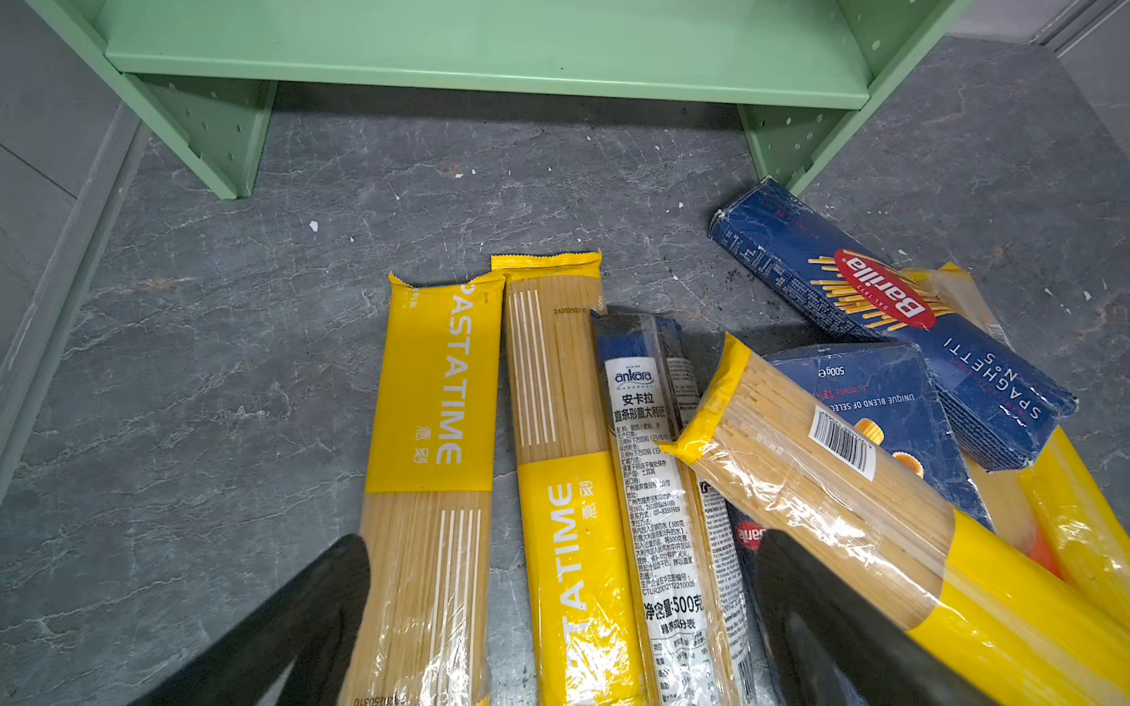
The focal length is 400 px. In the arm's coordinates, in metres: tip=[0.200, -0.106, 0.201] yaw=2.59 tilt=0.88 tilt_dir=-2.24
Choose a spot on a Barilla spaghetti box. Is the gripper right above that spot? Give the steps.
Barilla spaghetti box: pixel (1006, 405)
Where the gripper would land: (527, 534)
Offset right in the image ≈ 0.325 m
Offset up in the image ≈ 0.072 m
Image right, in the arm's axes = (cos(yaw), sin(yaw)) = (cos(2.59), sin(2.59)) = (-0.852, 0.524)
Image up, in the arm's axes = (-sin(yaw), cos(yaw)) = (-0.524, -0.852)
Move = offset right × image right + offset up × image up = 0.325 × (-0.852, 0.524) + 0.072 × (-0.524, -0.852) = (-0.315, 0.109) m
Goal = tip + move = (0.200, -0.106) + (-0.315, 0.109) = (-0.115, 0.003) m
Distance to move = √((-0.315)² + 0.109²) = 0.333 m
Lined up (within 0.02 m)? 0.333 ≥ 0.02, so no
